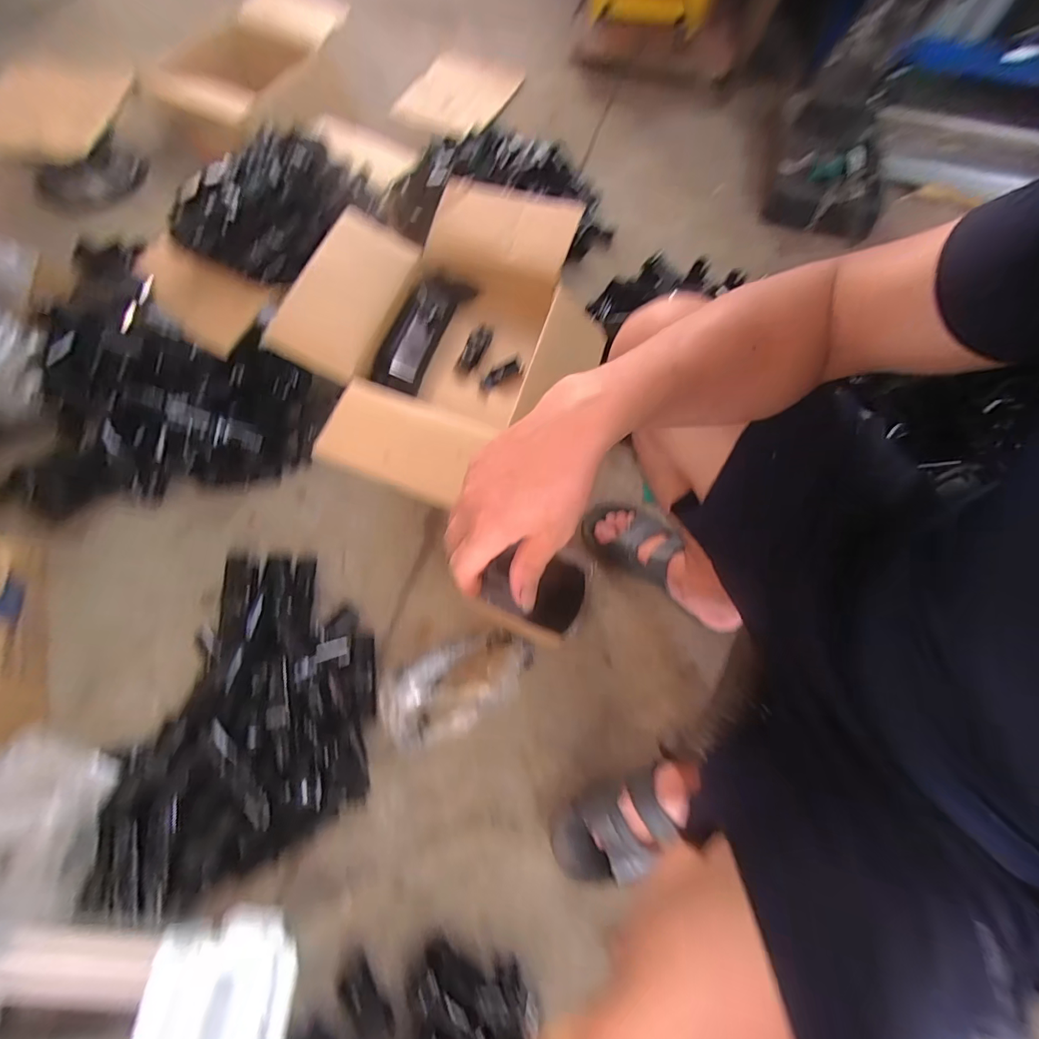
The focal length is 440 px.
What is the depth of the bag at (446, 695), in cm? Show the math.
Opposite edges: (382, 731), (530, 644)
Actual size ≈ 25.3 cm
Size in the image = √((530 − 382)² + (731 − 644)²) = 172 px
Depth = focal length × actual size ÷ size in the image = 440 × 25.3 ÷ 172 = 64.7 cm
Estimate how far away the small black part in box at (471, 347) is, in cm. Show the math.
Opposite edges: (487, 326), (459, 373)
Actual size ≈ 9.6 cm
Size in the image = √((487 − 459)² + (373 − 326)²) = 55 px
Depth = focal length × actual size ÷ size in the image = 440 × 9.6 ÷ 55 = 76.8 cm
